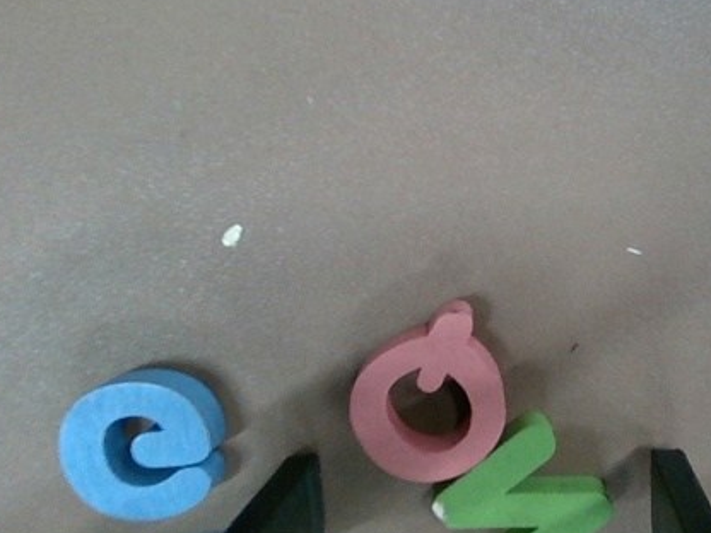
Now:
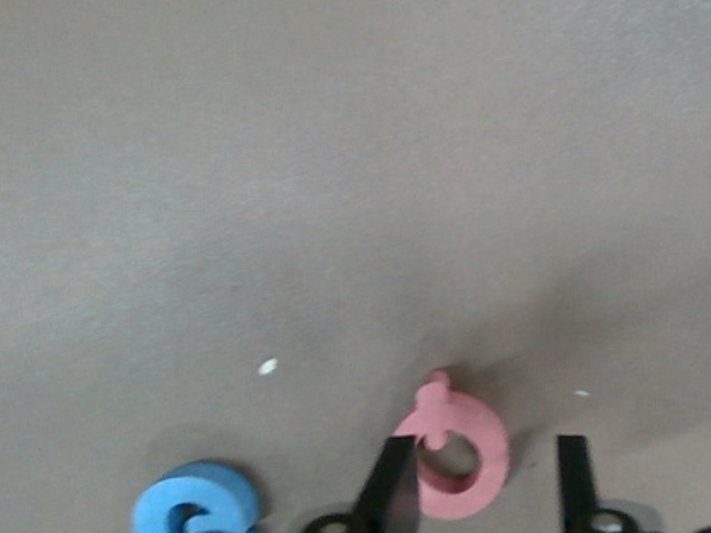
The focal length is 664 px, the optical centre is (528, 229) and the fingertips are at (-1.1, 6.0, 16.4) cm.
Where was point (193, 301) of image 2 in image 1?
[130, 151]
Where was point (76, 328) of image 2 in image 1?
out of view
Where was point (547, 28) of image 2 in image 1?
out of view
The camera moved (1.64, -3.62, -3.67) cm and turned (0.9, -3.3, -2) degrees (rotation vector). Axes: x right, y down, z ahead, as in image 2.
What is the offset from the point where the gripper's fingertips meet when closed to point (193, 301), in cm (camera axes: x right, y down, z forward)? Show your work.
Match in image 1: (130, 151)
Lens distortion: small
Without the rotation = (130, 151) rotated by (-0.9, 3.3, 2) degrees = (184, 151)
Disparity in y = 151 - 301 = -150 px
Pixels from centre = 151 - 229 = -78 px
Depth = (focal length * move down - pixels from centre * move ahead) / disparity = (664 * (-3.62) - (-78) * (-3.67)) / (-150) = (-2403.68 - 286.26) / (-150) = -2689.94 / (-150) = 17.9 cm
Right of the camera = (x - centre x) * depth / focal length = (193 - 528) * 17.9 / 664 = -9.0 cm
Down from the camera = (y - centre y) * depth / focal length = (301 - 229) * 17.9 / 664 = 1.9 cm
Offset = (right, down, depth) - fingertips = (-9.0, 1.9, 17.9) - (-1.1, 6.0, 16.4) = (-7.9, -4.1, 1.5) cm
Is that point where the fingertips would close? no
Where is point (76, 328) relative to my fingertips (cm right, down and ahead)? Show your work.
Match in image 1: out of view, so can't triangulate
Depth ≈ 18.0 cm
Right of the camera = (x - centre x) * depth / focal length = (76 - 528) * 18.0 / 664 = -12.3 cm
Down from the camera = (y - centre y) * depth / focal length = (328 - 229) * 18.0 / 664 = 2.7 cm
Offset = (right, down, depth) - fingertips = (-12.3, 2.7, 18.0) - (-1.1, 6.0, 16.4) = (-11.2, -3.3, 1.6) cm
Is that point where the fingertips would close? no
